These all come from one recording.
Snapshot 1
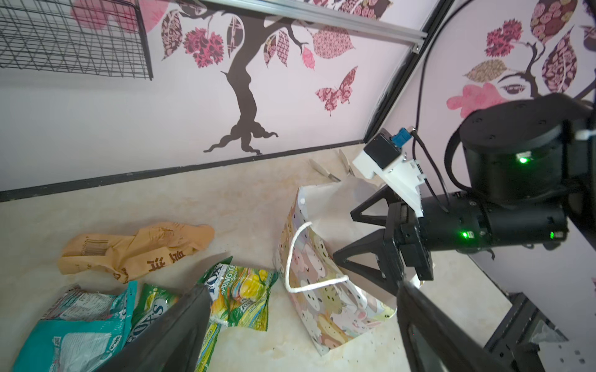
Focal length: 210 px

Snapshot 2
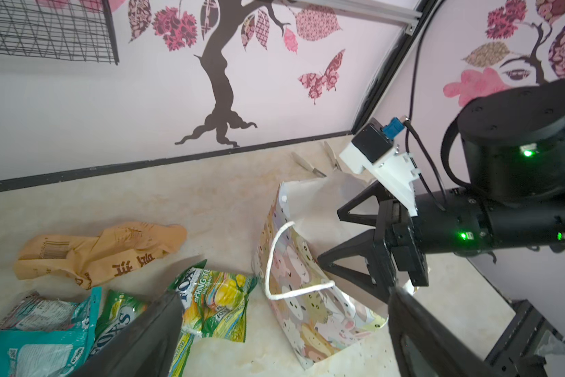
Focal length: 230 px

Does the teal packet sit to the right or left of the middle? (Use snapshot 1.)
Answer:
Left.
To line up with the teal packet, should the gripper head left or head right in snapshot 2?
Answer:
Left.
